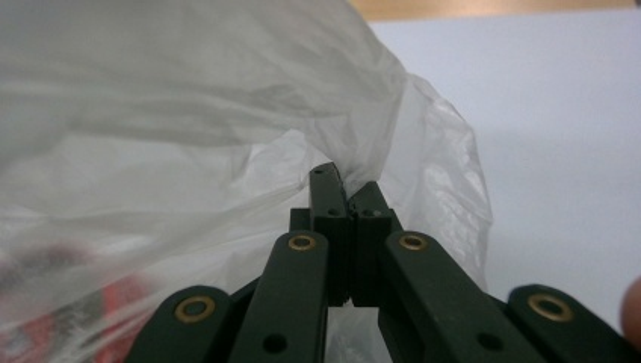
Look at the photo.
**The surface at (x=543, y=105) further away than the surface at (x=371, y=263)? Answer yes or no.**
yes

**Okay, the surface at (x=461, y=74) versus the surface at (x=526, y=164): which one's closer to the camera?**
the surface at (x=526, y=164)

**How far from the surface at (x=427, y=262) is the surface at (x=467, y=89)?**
14.6 cm

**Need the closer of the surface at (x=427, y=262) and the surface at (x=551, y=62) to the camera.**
the surface at (x=427, y=262)

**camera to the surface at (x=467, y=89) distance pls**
18.2 cm

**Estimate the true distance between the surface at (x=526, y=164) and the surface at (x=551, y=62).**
7.3 cm

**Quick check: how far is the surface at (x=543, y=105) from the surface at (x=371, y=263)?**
14.3 cm

